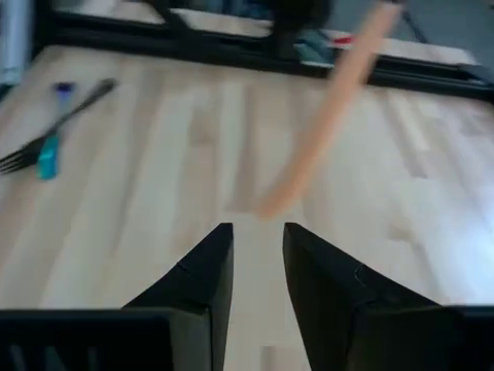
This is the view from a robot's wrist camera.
distance from fingertips to the dark fork: 34.4 cm.
